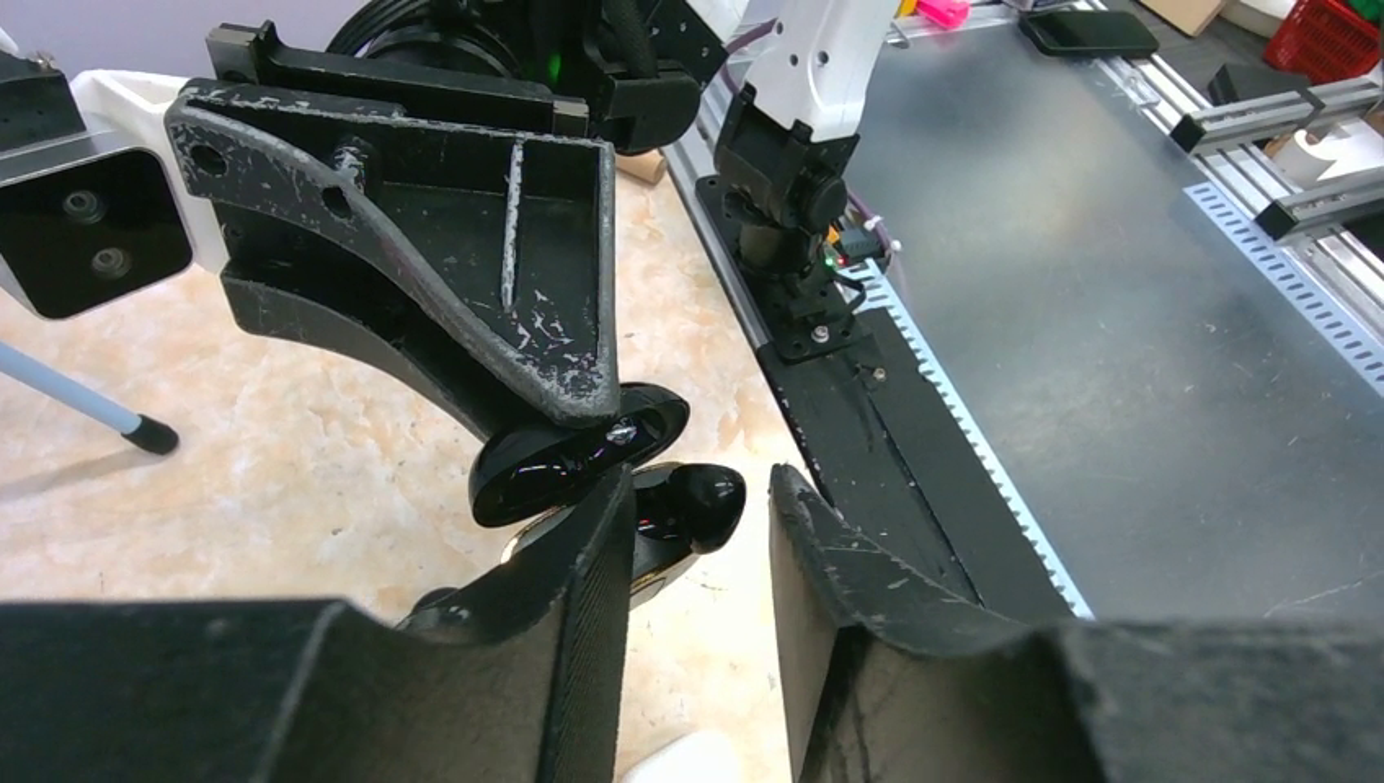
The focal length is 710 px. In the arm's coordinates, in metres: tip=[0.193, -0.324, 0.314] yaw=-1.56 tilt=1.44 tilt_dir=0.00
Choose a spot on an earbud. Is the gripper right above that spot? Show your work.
Earbud: at (694, 504)
Spot straight below the gripper: (703, 483)
Error right in the picture ≈ -0.002 m
Error up in the picture ≈ -0.005 m
Picture right, in the arm's axes = (cos(yaw), sin(yaw)) = (cos(-1.56), sin(-1.56)) = (0.011, -1.000)
Picture up, in the arm's axes = (-sin(yaw), cos(yaw)) = (1.000, 0.011)
Move = error right · picture right + error up · picture up = -0.002 · (0.011, -1.000) + (-0.005) · (1.000, 0.011) = (-0.005, 0.002) m
Target = tip + move = (0.193, -0.324) + (-0.005, 0.002) = (0.188, -0.322) m
Distance to move = √((-0.005)² + 0.002²) = 0.005 m
Lined up (within 0.02 m)? 0.005 < 0.02, so yes
